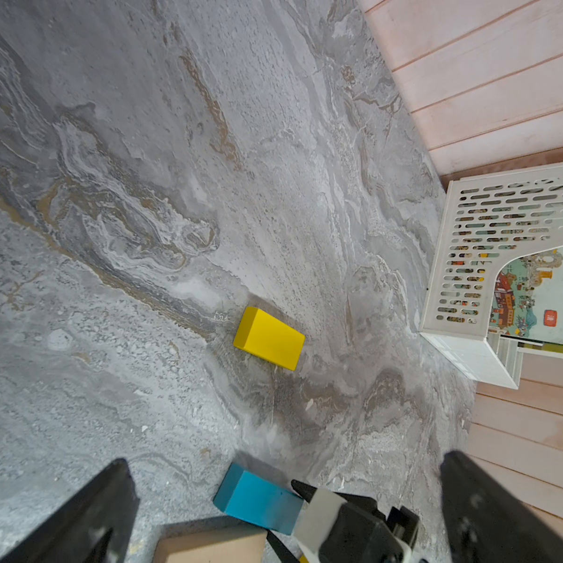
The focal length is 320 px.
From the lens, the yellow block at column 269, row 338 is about 242 mm away.
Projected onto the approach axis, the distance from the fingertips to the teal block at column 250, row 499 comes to 82 mm.
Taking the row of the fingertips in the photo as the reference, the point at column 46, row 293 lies above it.
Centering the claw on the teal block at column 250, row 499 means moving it 27 mm left and 151 mm down.
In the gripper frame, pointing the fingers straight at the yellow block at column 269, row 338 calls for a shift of 14 mm left and 54 mm down.
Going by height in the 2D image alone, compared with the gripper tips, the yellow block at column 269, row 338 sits higher.
